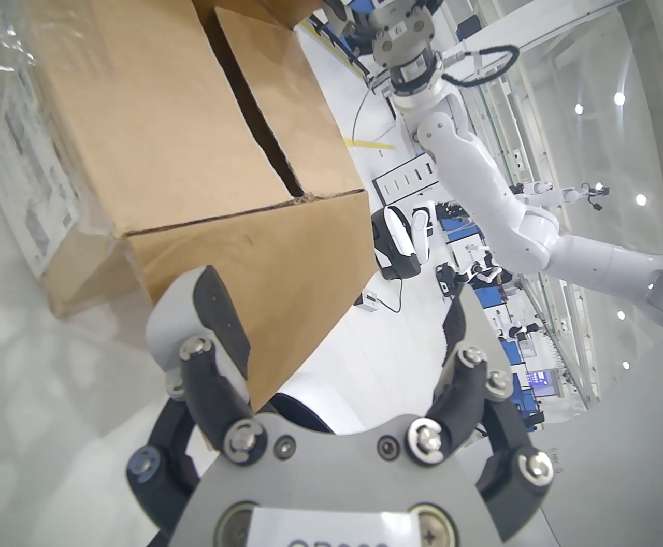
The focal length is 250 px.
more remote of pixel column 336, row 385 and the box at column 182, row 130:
pixel column 336, row 385
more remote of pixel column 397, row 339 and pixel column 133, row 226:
pixel column 397, row 339
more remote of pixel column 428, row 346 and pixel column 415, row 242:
pixel column 428, row 346
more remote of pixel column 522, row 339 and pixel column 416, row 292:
pixel column 522, row 339
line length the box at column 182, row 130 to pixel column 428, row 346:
3.27 meters
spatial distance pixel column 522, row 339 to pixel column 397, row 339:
5.39 meters
